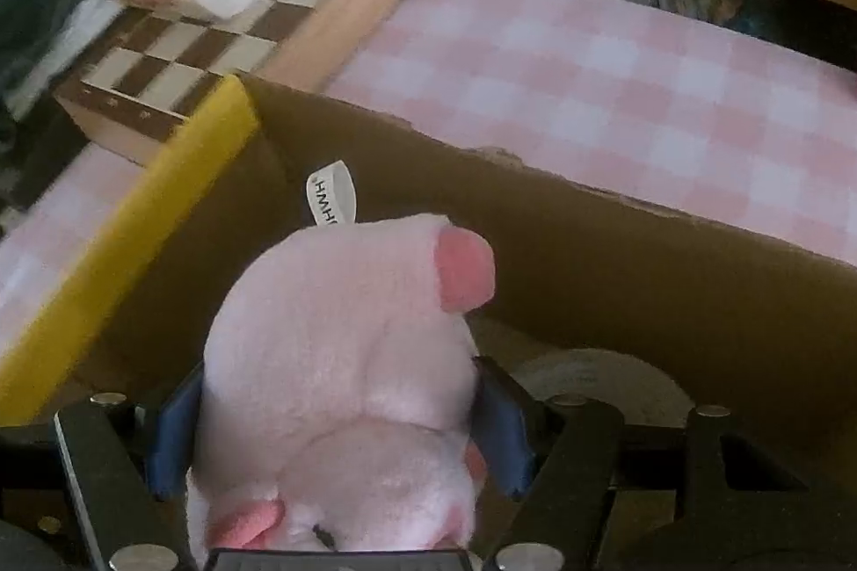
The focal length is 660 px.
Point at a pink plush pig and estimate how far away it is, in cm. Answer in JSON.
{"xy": [340, 349], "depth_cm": 11.5}
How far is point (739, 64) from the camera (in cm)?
30.2
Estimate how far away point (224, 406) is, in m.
0.111
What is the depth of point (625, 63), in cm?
32.7
